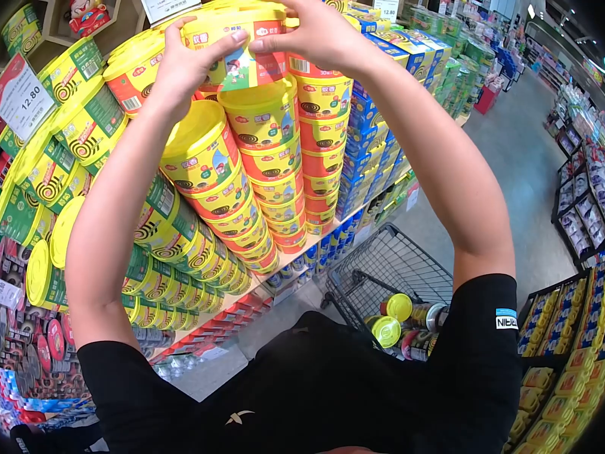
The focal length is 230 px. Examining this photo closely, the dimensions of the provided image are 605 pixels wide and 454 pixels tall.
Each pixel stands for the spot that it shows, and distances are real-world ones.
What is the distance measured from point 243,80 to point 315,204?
21.51 inches

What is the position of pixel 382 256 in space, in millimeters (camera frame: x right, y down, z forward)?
(401, 148, 1103)

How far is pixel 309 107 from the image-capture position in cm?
40.9

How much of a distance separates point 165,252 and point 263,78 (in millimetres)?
362

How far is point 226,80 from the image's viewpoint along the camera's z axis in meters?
0.225

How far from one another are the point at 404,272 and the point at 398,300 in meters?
0.141

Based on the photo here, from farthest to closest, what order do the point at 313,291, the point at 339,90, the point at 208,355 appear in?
the point at 313,291 → the point at 208,355 → the point at 339,90

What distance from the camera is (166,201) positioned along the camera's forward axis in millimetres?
339

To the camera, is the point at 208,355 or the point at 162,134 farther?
the point at 208,355

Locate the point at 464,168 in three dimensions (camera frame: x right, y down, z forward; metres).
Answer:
(0.155, -0.056, 0.177)

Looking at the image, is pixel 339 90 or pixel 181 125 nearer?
pixel 181 125

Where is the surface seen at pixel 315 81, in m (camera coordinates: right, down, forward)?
(0.025, -0.254, 0.348)

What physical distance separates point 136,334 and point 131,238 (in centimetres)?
56.8

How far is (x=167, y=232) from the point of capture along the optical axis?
1.197ft

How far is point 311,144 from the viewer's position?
0.497 m

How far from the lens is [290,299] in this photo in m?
1.496

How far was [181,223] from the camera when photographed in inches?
15.55

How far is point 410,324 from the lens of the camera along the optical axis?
977 mm

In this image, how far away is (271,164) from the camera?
17.31 inches

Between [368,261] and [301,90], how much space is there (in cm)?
93.8

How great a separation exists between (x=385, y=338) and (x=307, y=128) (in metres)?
0.835

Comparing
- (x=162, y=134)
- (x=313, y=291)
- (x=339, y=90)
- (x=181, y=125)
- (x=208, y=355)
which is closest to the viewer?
(x=162, y=134)

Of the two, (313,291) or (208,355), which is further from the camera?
(313,291)
